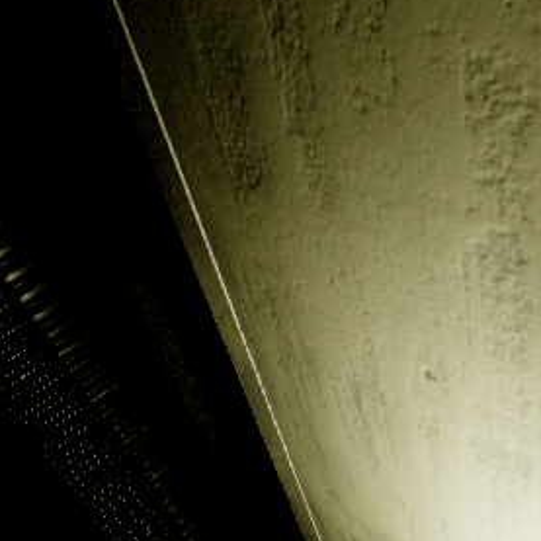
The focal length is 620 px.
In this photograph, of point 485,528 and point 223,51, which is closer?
point 223,51

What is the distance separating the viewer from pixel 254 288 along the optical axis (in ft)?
10.6

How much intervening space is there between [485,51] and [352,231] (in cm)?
87

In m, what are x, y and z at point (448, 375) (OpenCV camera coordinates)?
(0.69, 0.41, 2.34)

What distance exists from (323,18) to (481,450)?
1.64 metres

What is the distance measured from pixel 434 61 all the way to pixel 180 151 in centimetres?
159

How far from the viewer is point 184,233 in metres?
3.53

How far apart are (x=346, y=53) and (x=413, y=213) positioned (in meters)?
0.50

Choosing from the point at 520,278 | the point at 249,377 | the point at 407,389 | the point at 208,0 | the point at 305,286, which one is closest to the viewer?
the point at 520,278

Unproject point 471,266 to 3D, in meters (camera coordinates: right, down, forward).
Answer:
(0.64, 0.00, 1.98)

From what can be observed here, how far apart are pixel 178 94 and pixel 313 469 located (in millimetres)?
2373

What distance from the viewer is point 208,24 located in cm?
246

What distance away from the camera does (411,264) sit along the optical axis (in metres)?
2.21

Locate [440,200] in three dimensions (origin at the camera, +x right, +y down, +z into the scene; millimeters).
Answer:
(522, -199, 1963)

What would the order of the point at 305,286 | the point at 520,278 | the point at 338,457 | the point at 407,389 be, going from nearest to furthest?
the point at 520,278, the point at 407,389, the point at 305,286, the point at 338,457

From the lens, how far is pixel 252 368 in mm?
3793

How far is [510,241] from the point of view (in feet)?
5.96

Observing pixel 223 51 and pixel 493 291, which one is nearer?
pixel 493 291

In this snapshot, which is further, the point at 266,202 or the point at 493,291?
the point at 266,202

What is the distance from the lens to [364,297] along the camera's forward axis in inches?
99.5

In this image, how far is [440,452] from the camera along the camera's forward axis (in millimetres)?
2644

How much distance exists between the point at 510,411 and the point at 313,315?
1.05 meters

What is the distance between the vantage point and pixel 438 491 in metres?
2.83
